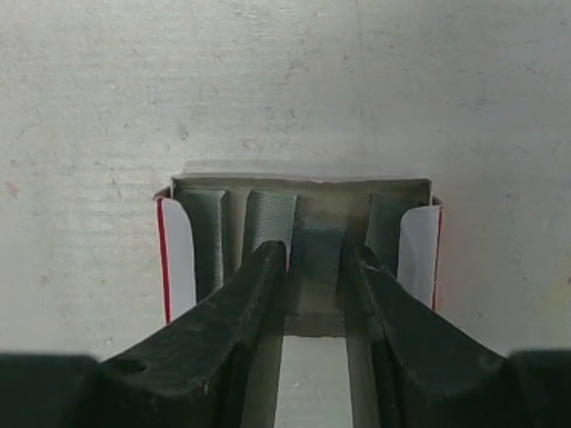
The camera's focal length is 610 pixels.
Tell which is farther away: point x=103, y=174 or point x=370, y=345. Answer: point x=103, y=174
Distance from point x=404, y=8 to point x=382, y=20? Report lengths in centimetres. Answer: 0.6
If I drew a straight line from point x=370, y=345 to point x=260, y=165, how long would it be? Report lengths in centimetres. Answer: 7.9
